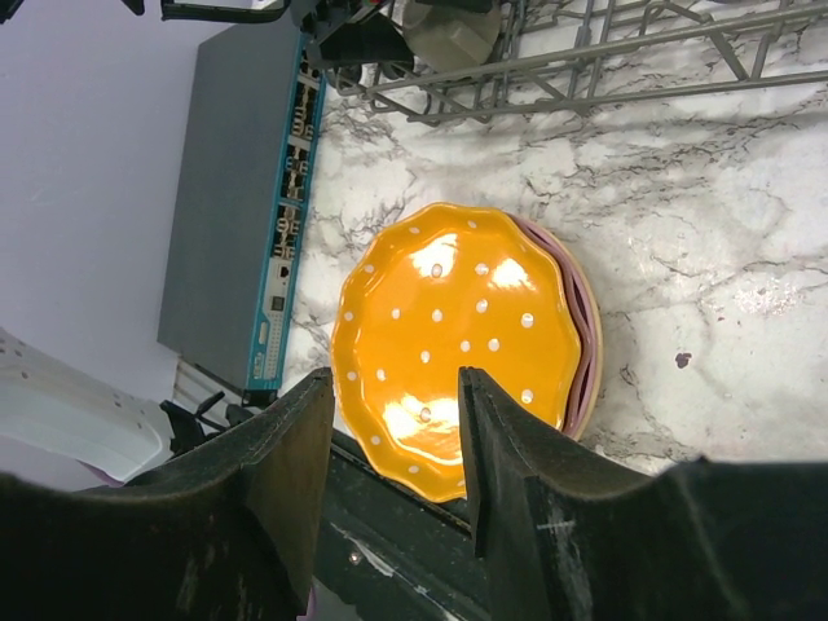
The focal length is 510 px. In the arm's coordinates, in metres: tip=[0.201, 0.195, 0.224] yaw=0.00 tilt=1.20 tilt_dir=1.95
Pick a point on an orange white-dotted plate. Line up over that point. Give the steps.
Orange white-dotted plate: pixel (449, 291)
Spot straight below the gripper: (660, 389)
Offset right in the picture: about -0.116 m
Offset up in the picture: about 0.071 m
Picture right, in the arm's axes = (cos(yaw), sin(yaw)) = (cos(0.00), sin(0.00)) = (1.000, 0.000)
Picture up, in the arm's axes = (-sin(yaw), cos(yaw)) = (0.000, 1.000)
Move = offset right * picture right + offset up * picture up = -0.116 * (1.000, 0.000) + 0.071 * (0.000, 1.000) = (-0.116, 0.071) m
Target = tip + move = (0.201, 0.195) + (-0.116, 0.071) = (0.085, 0.266) m
Length of the move = sqrt((-0.116)^2 + 0.071^2) = 0.136 m
Lined up before moving (within 0.02 m)? 0.136 >= 0.02, so no
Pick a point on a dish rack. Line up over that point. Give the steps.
Dish rack: pixel (726, 39)
Spot straight below the gripper: (660, 389)
Offset right in the picture: about 0.059 m
Offset up in the picture: about 0.195 m
Picture right, in the arm's axes = (cos(yaw), sin(yaw)) = (cos(0.00), sin(0.00)) = (1.000, 0.000)
Picture up, in the arm's axes = (-sin(yaw), cos(yaw)) = (0.000, 1.000)
Move = offset right * picture right + offset up * picture up = 0.059 * (1.000, 0.000) + 0.195 * (0.000, 1.000) = (0.059, 0.195) m
Target = tip + move = (0.201, 0.195) + (0.059, 0.195) = (0.260, 0.390) m
Length of the move = sqrt(0.059^2 + 0.195^2) = 0.204 m
Lined up before moving (within 0.02 m)? 0.204 >= 0.02, so no
